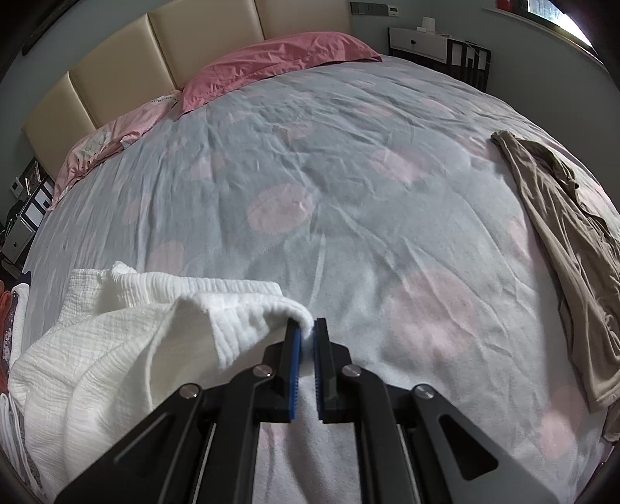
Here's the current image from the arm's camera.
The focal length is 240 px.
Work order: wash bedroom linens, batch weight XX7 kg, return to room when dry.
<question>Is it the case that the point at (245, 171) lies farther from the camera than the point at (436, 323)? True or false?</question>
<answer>true</answer>
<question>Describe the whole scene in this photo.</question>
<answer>A bedroom is seen from over a large bed with a padded headboard, pink pillows and crumpled bedding. In the foreground, a black two-fingered gripper is at a piece of white fabric, and a brownish garment lies on the right side of the bed. Small units of furniture stand on either side of the headboard, and part of a window shows in the top right corner.</answer>
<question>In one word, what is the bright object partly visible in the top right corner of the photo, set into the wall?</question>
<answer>Window</answer>
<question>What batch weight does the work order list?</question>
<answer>The work order lists a batch weight of XX7 kg.</answer>
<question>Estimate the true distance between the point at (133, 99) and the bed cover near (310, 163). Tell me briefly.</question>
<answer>110cm</answer>
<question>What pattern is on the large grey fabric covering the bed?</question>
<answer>It has scattered pale pink round spots on a grey background.</answer>
